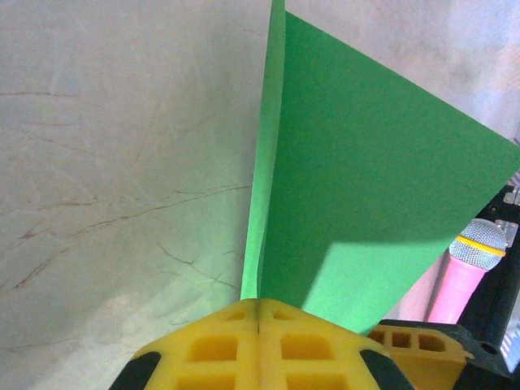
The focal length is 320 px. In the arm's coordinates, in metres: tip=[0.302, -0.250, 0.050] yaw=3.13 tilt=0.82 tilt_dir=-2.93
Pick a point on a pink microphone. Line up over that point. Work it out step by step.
Pink microphone: at (469, 272)
Where the gripper would land: (195, 278)
Error right in the image ≈ 0.318 m
Error up in the image ≈ -0.117 m
Image right, in the arm's axes = (cos(yaw), sin(yaw)) = (cos(3.13), sin(3.13)) = (-1.000, 0.012)
Image up, in the arm's axes = (-sin(yaw), cos(yaw)) = (-0.012, -1.000)
Move = error right · image right + error up · image up = 0.318 · (-1.000, 0.012) + (-0.117) · (-0.012, -1.000) = (-0.317, 0.121) m
Goal = tip + move = (0.302, -0.250) + (-0.317, 0.121) = (-0.015, -0.129) m
Length of the move = √((-0.317)² + 0.121²) = 0.339 m
Already lined up (within 0.02 m)? 0.339 ≥ 0.02, so no
